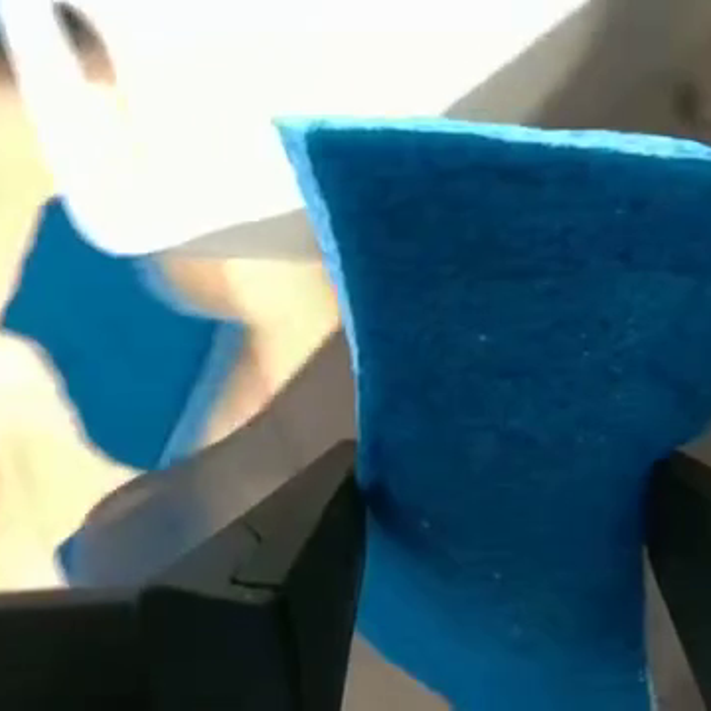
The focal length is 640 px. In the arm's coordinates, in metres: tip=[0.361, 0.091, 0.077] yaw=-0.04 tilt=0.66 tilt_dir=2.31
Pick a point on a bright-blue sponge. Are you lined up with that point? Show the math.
Bright-blue sponge: pixel (557, 356)
Going straight down, the gripper lands at: (514, 471)
Error right in the picture: about 0.015 m
Error up in the picture: about 0.017 m
Picture right, in the arm's axes = (cos(yaw), sin(yaw)) = (cos(-0.04), sin(-0.04)) = (0.999, -0.040)
Picture up, in the arm's axes = (-sin(yaw), cos(yaw)) = (0.040, 0.999)
Move = error right * picture right + error up * picture up = 0.015 * (0.999, -0.040) + 0.017 * (0.040, 0.999) = (0.016, 0.016) m
Goal = tip + move = (0.361, 0.091) + (0.016, 0.016) = (0.377, 0.107) m
Length of the move = sqrt(0.016^2 + 0.016^2) = 0.023 m
Lined up (within 0.02 m)? 0.023 >= 0.02, so no
